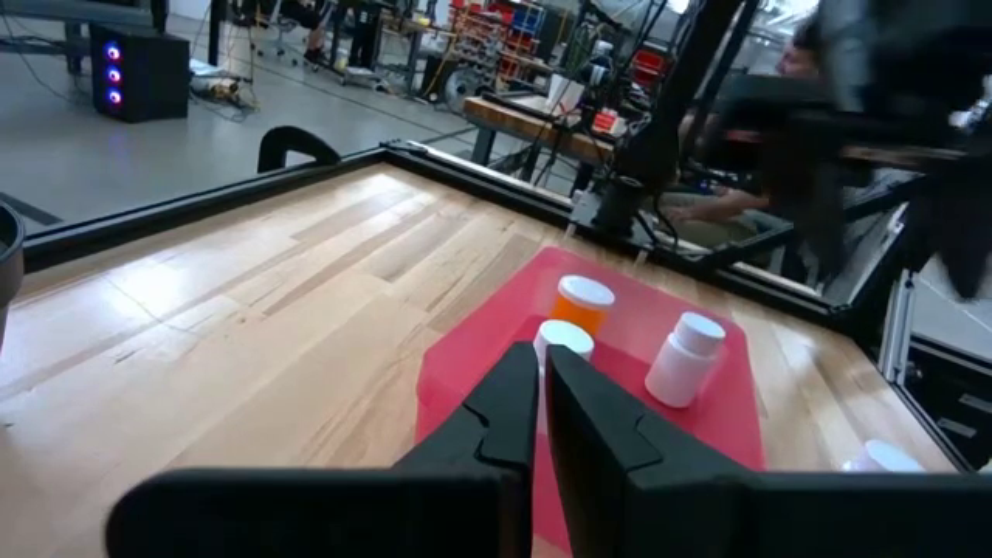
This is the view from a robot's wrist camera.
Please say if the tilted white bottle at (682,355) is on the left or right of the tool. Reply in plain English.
From what I can see, right.
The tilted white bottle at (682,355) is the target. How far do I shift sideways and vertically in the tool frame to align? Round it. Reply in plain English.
It's 13cm right and 13cm down.
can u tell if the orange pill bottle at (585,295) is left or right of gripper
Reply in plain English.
Right, as far as I can tell.
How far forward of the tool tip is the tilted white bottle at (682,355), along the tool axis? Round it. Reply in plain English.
25cm in the pointing direction.
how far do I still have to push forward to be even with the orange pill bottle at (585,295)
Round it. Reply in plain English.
That'd be 26cm.
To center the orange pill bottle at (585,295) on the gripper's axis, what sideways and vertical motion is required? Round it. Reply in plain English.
Shift 5cm right and 8cm down.
